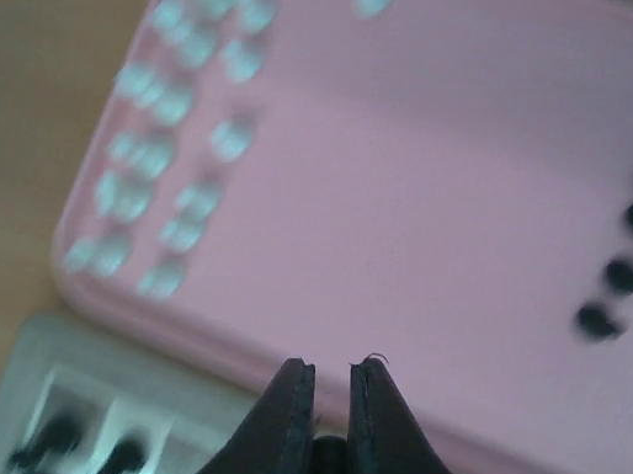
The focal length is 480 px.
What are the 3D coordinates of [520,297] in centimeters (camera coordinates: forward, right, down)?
(22.0, 9.4, 2.8)

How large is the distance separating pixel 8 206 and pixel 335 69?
18.6cm

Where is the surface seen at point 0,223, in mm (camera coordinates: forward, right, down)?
(257, -167, -7)

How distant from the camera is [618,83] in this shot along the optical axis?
217mm

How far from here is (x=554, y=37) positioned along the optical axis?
22.1cm

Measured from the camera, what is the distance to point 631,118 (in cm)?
21.6

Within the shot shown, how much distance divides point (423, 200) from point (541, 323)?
0.255 feet

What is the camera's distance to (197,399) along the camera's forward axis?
0.214 meters

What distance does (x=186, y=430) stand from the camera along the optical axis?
21.4 cm

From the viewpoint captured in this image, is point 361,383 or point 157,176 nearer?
point 361,383

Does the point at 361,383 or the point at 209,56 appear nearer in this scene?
the point at 361,383

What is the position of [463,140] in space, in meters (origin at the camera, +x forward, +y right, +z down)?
(0.225, 0.070, -0.046)

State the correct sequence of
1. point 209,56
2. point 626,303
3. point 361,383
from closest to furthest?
point 361,383
point 626,303
point 209,56

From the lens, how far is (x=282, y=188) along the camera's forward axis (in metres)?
0.235

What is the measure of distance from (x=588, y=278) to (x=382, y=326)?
96 mm

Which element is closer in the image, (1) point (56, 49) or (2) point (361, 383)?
(2) point (361, 383)

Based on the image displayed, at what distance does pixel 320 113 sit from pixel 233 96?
1.77 inches

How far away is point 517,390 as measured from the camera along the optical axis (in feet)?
0.717

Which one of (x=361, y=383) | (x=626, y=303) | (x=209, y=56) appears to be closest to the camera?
(x=361, y=383)

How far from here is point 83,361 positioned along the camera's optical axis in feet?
0.728

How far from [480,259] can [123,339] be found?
0.170 meters

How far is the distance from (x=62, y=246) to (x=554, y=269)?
23.6cm

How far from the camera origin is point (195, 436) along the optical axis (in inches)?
8.41
